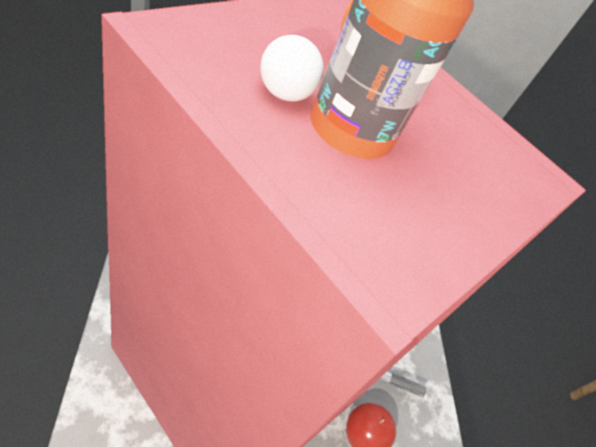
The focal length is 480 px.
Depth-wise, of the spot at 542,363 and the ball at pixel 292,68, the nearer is the ball at pixel 292,68.
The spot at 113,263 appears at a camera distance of 52.9 centimetres.
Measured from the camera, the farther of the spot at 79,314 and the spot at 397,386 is the spot at 79,314.
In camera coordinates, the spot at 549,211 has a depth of 32.6 centimetres.
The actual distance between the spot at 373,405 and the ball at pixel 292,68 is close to 55.8 centimetres.
